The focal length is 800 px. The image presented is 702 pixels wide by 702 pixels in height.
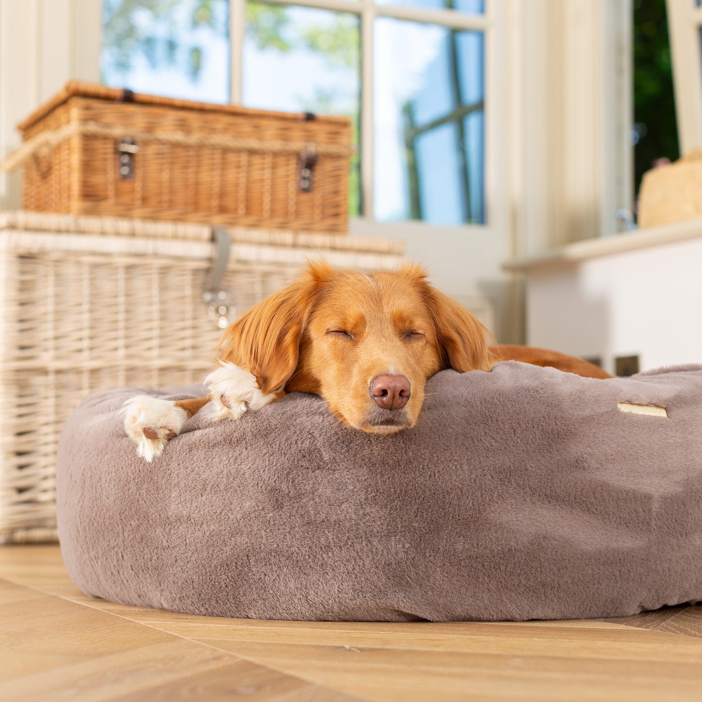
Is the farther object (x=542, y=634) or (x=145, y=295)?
(x=145, y=295)

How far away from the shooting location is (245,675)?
104 centimetres

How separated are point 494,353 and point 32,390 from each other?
1.33 m

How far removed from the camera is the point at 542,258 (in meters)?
3.17

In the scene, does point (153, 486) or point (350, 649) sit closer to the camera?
point (350, 649)

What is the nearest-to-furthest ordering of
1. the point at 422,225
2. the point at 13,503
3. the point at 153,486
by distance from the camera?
the point at 153,486 < the point at 13,503 < the point at 422,225

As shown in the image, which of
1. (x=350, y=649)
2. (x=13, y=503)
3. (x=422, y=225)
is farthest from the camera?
(x=422, y=225)

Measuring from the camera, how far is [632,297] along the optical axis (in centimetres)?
285

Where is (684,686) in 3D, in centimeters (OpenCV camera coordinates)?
(43, 43, 103)

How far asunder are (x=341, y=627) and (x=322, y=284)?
2.36 feet

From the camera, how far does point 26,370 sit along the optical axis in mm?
2314

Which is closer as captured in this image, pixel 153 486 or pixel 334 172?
pixel 153 486

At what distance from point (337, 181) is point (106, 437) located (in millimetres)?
1535

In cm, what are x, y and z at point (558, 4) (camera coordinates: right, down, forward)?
(95, -158, 364)

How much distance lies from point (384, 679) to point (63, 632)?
0.59 meters

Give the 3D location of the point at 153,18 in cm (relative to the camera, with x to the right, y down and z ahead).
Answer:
(-78, -132, 316)

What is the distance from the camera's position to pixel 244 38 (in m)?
3.26

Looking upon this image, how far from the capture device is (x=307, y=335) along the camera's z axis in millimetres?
1647

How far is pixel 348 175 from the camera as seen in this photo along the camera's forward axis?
2945mm

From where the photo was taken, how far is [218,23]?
322 centimetres

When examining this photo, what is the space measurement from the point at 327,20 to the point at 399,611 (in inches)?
106

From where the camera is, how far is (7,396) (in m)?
2.29

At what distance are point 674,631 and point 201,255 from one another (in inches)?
67.2
